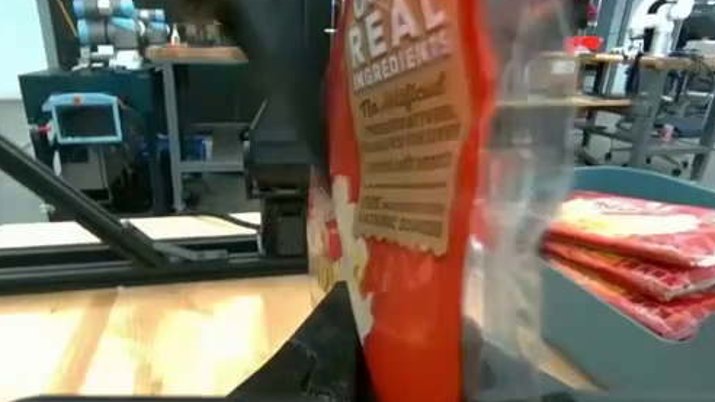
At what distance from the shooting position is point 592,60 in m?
3.424

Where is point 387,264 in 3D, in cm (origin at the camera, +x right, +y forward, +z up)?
(0.5, 8.1, -1.1)

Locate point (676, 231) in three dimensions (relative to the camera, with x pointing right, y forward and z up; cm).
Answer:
(22.7, 35.3, -2.2)

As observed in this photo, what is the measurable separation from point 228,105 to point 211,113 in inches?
4.41

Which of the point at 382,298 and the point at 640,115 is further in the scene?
the point at 640,115

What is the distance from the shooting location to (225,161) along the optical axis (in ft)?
8.491

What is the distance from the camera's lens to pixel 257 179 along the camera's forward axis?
0.451 meters

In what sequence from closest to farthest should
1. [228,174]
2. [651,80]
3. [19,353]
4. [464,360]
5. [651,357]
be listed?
[464,360], [651,357], [19,353], [228,174], [651,80]

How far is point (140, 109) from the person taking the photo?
2149 mm

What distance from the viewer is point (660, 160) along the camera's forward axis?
3.873 m

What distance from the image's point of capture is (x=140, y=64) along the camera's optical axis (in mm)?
2123

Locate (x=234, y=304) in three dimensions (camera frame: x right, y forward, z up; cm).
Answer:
(-11.5, 42.8, -9.6)

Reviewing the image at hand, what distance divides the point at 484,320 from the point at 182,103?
8.479 ft

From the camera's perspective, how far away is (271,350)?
1.212ft

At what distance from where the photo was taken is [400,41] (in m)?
0.078

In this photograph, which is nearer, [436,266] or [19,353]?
[436,266]

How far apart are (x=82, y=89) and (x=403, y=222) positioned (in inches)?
93.18

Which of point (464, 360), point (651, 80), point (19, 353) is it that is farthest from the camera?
point (651, 80)

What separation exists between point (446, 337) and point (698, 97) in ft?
13.687

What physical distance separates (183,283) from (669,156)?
151.49 inches

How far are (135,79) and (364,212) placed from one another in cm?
230.2

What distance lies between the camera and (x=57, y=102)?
76.70 inches

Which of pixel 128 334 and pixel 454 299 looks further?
pixel 128 334
